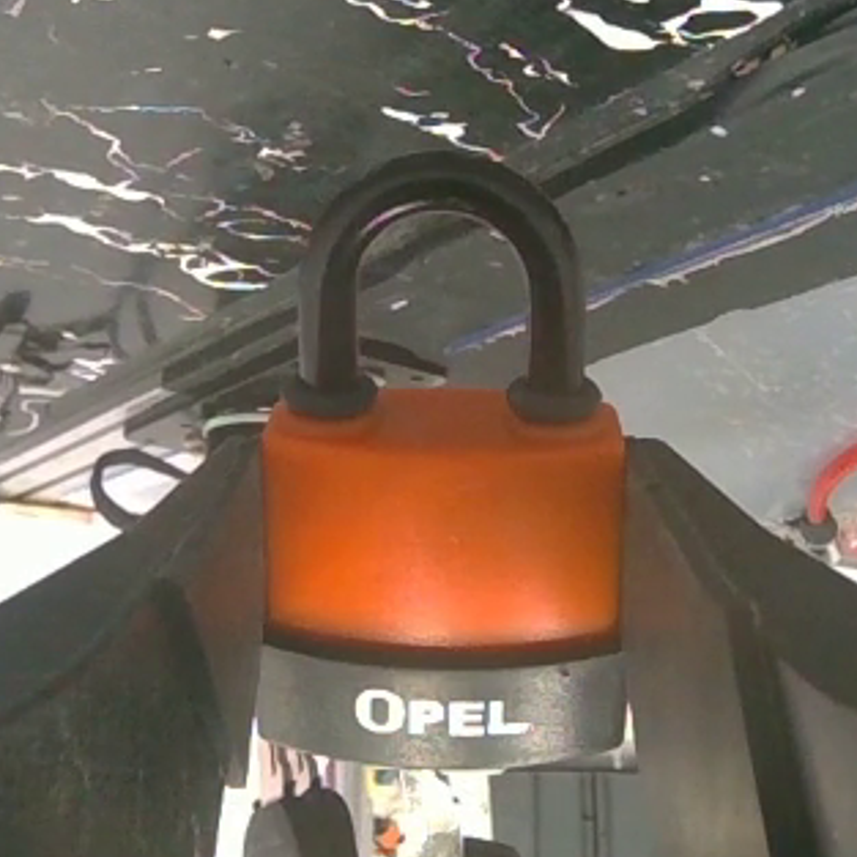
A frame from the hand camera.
Input: The padlock, length end to end in centimeters? Number only.
Output: 7.0
Input: How wide do my fingers need to spread to hold the padlock in centimeters? Number only.
Output: 4.2
